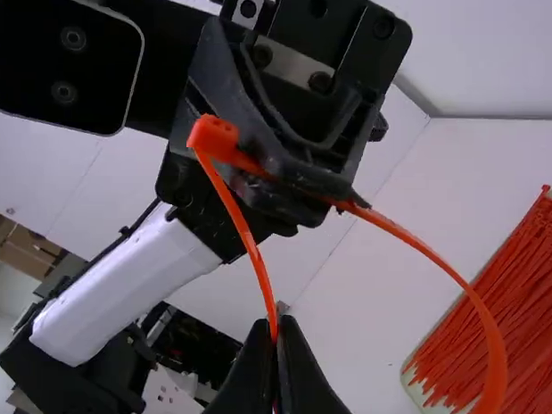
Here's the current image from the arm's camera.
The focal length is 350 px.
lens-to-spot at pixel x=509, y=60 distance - 56.4 centimetres
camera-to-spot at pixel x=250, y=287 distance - 90.6 centimetres
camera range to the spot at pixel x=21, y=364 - 27.7 centimetres
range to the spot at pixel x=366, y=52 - 12.0 centimetres
